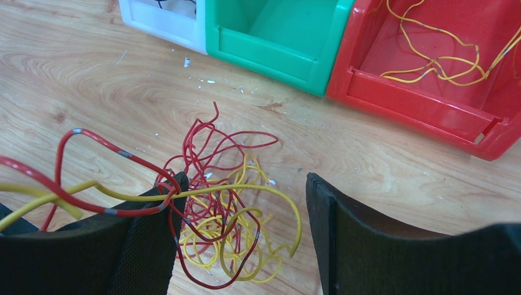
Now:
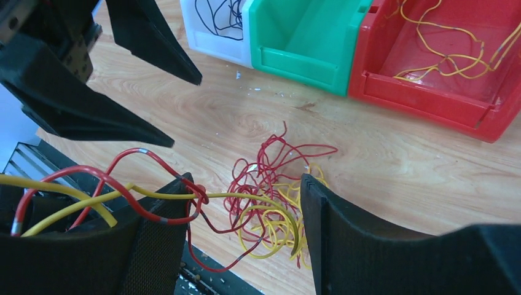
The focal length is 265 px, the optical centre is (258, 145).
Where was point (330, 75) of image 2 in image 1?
[306, 69]
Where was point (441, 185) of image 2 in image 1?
[429, 206]
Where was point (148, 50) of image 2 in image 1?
moved
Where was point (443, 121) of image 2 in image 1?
[439, 133]
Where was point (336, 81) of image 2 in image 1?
[314, 77]
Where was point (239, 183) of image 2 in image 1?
hidden
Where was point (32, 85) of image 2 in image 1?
moved
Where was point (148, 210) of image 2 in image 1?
on the gripper
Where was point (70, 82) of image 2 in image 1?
moved
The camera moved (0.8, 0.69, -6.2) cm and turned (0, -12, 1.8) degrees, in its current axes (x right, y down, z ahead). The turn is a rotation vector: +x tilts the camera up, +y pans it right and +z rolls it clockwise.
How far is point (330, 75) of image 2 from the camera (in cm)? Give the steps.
Same point in image 1: (306, 69)
Lens distortion: small
Without the rotation = (306, 69) rotated by (0, 12, -1.8) degrees = (364, 62)
Parallax in x = 364 - 330 = 34 px
Pixels from centre = 364 - 258 = 106 px
Depth = (focal length * move right - pixels from centre * move ahead) / parallax = (265 * 0.8 - 106 * (-6.2)) / 34 = (212 - (-657.2)) / 34 = 869.2 / 34 = 25.6 cm
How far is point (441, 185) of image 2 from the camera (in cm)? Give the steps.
Same point in image 1: (429, 206)
Lens distortion: small
Without the rotation = (429, 206) rotated by (0, 12, -1.8) degrees = (524, 210)
Parallax in x = 524 - 441 = 83 px
Pixels from centre = 524 - 258 = 266 px
Depth = (focal length * move right - pixels from centre * move ahead) / parallax = (265 * 0.8 - 266 * (-6.2)) / 83 = (212 - (-1649.2)) / 83 = 1861.2 / 83 = 22.4 cm
